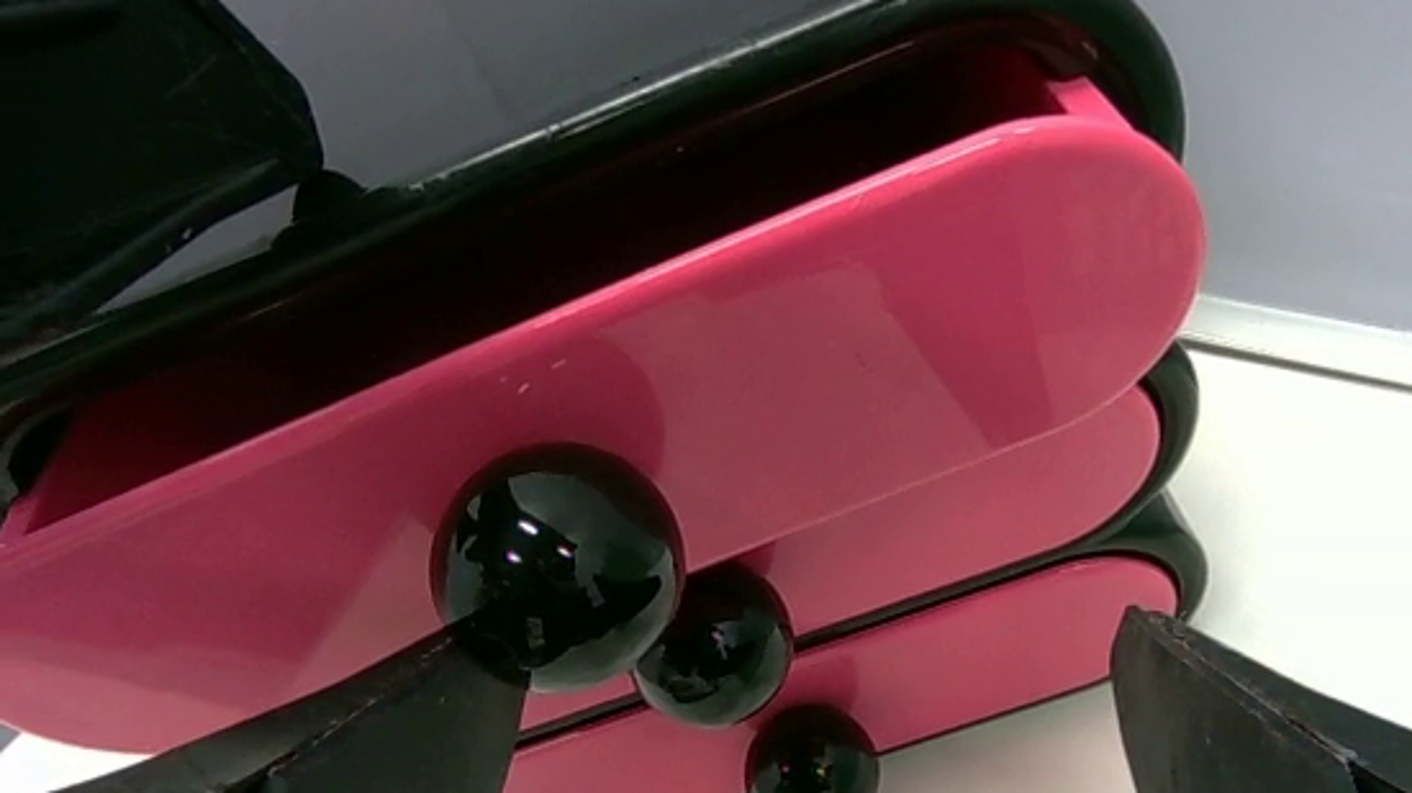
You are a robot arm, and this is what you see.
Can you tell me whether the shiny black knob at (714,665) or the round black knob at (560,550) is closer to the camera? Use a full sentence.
Between the shiny black knob at (714,665) and the round black knob at (560,550), the one that comes first in depth is the round black knob.
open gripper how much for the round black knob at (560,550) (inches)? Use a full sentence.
The width across the round black knob at (560,550) works out to 1.2 inches.
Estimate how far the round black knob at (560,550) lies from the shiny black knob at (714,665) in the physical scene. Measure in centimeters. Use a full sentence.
As the crow flies, the shiny black knob at (714,665) to the round black knob at (560,550) is 6.4 centimeters.
